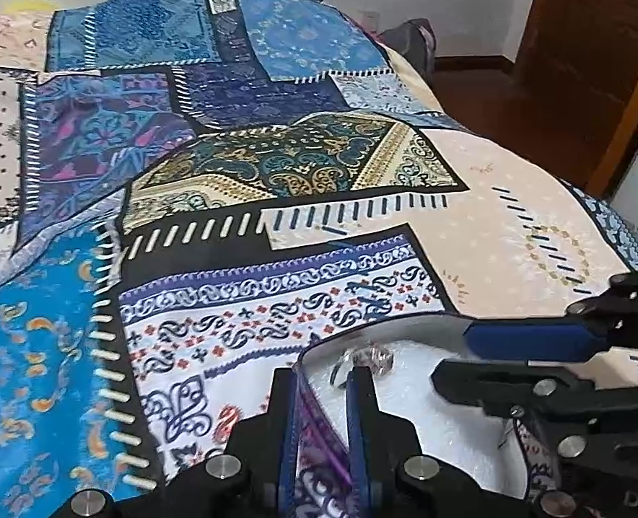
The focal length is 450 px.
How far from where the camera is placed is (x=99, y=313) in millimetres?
202

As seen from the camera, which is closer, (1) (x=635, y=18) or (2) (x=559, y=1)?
(1) (x=635, y=18)

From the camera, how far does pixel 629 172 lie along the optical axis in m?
1.01

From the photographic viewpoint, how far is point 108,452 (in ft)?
0.54

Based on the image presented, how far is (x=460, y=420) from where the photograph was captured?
16.3cm

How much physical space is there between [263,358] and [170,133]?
0.29m

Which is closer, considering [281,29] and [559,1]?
[281,29]

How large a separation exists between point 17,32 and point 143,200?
52.0 cm

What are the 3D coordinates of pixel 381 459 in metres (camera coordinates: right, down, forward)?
(0.012, 0.039, 0.081)

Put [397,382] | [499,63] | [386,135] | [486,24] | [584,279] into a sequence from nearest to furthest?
[397,382] → [584,279] → [386,135] → [486,24] → [499,63]

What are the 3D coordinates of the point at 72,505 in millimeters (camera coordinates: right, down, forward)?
(-44, 44, 61)

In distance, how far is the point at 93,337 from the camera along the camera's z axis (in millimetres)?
193

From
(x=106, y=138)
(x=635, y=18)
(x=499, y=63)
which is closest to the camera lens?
(x=106, y=138)

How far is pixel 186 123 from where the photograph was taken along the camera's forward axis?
0.41m

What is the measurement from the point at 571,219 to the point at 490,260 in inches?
3.98

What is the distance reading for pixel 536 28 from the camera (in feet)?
5.68

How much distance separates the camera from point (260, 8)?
61.9 centimetres

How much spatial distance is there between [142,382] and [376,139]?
241 millimetres

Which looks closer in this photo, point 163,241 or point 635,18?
point 163,241

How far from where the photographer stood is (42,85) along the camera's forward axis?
0.45 m

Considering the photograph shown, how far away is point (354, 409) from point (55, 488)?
14.8 cm

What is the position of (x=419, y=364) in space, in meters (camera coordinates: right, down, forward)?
(0.043, 0.045, 0.182)

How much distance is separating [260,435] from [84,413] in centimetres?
13.0
